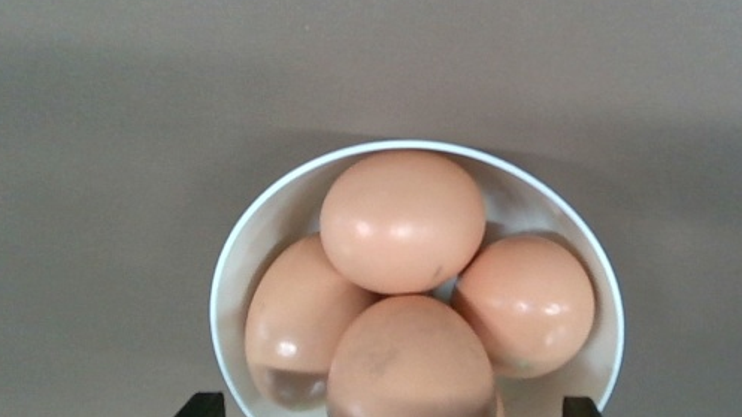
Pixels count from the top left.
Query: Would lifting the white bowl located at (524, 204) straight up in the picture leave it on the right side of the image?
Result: yes
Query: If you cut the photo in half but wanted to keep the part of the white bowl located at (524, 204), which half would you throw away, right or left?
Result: left
